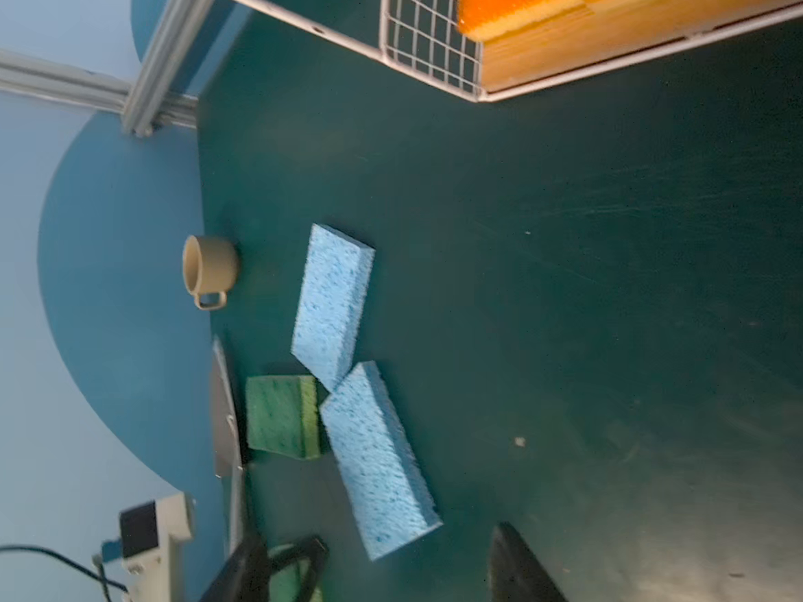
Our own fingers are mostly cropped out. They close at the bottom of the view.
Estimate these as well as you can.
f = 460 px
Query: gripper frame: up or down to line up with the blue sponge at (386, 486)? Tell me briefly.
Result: The gripper should go down.
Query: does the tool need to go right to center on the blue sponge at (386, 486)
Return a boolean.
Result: true
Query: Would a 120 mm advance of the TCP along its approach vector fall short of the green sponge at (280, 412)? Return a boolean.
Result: true
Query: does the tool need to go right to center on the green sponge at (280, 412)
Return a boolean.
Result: false
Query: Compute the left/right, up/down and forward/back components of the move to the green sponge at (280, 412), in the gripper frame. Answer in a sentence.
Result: Move the gripper 87 mm to the left, 207 mm down and 295 mm forward.
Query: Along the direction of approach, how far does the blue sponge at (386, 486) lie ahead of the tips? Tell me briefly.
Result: About 181 mm.
